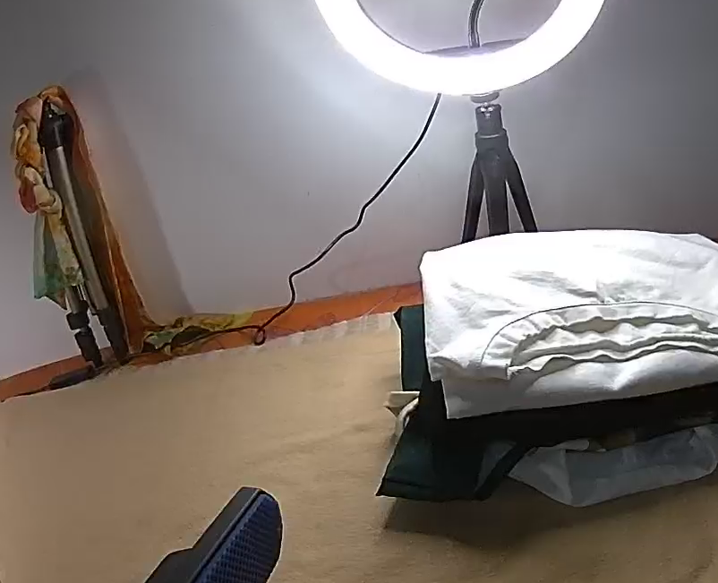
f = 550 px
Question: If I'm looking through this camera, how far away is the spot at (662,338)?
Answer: ~0.302 metres

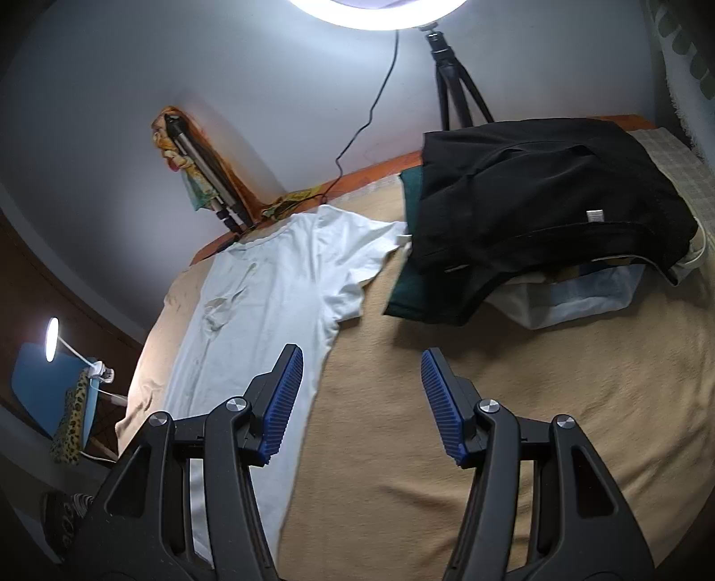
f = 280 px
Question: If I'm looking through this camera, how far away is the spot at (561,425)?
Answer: ~0.059 metres

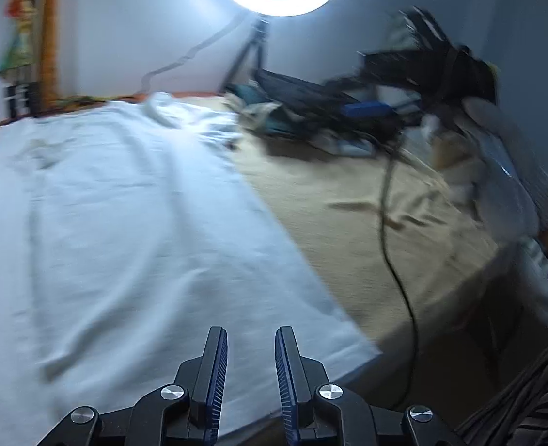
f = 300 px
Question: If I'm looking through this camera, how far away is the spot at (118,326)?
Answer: ~0.140 metres

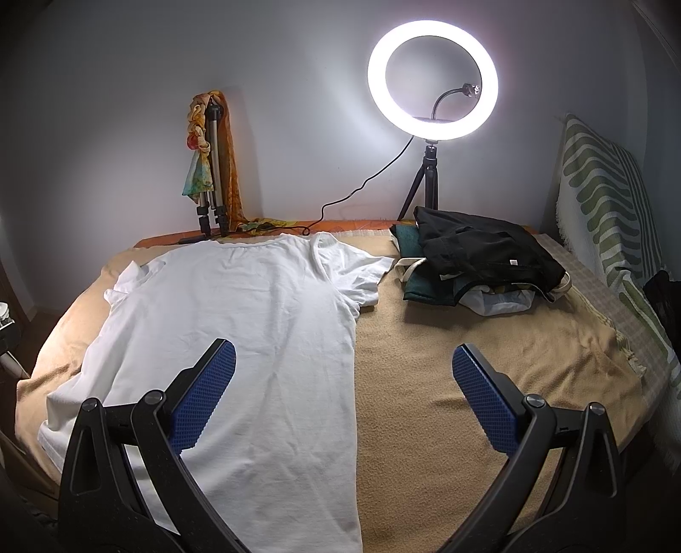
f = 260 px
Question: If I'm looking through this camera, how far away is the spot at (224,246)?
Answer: ~0.488 metres

